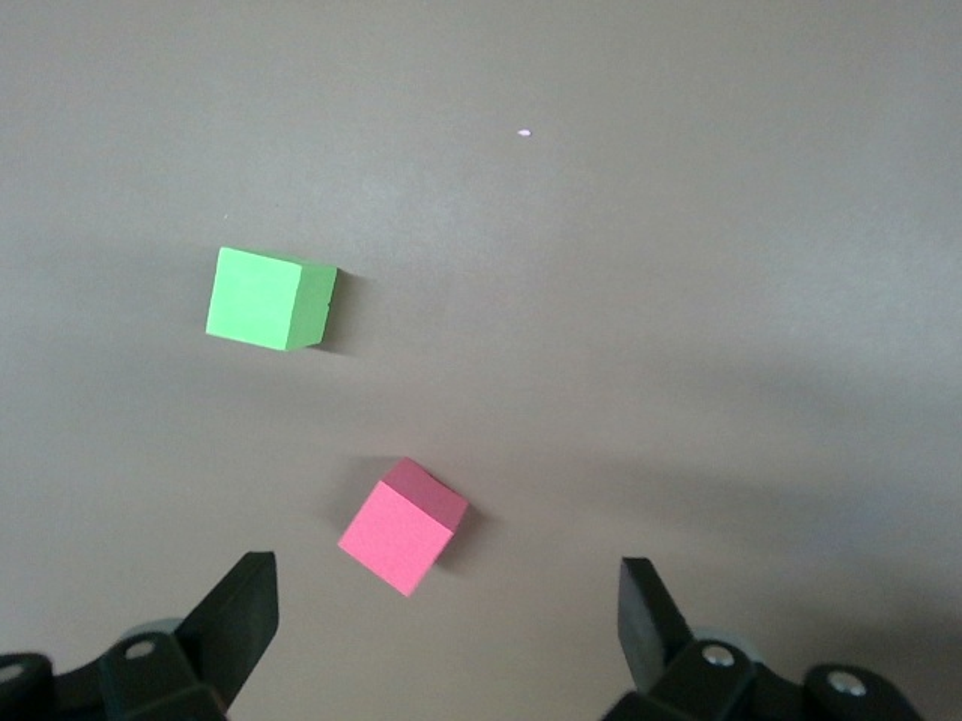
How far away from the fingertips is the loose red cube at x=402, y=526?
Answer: I'd put it at 237 millimeters.
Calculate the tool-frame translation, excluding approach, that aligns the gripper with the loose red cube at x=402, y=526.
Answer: Move the gripper 46 millimeters left and 65 millimeters down.
